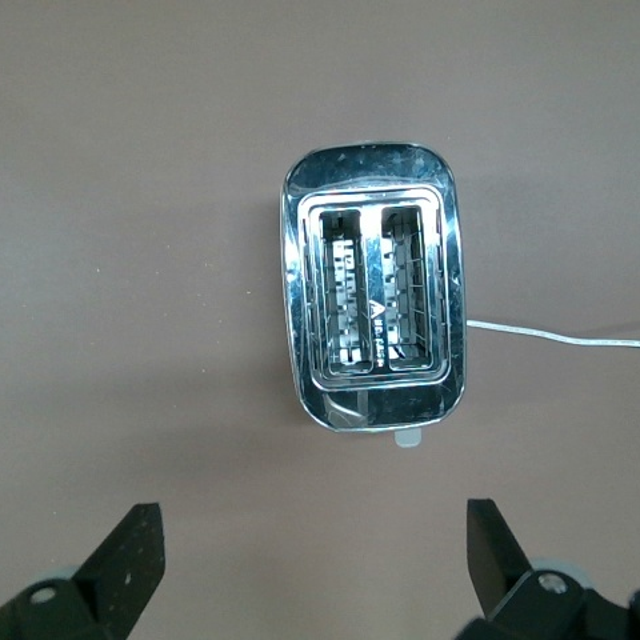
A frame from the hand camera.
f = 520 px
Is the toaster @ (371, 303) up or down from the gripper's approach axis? Up
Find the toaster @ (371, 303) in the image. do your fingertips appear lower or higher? Lower
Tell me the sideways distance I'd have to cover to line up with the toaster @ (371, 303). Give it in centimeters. Right 3.2 centimeters
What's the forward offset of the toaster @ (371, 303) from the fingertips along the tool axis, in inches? 11.3 inches
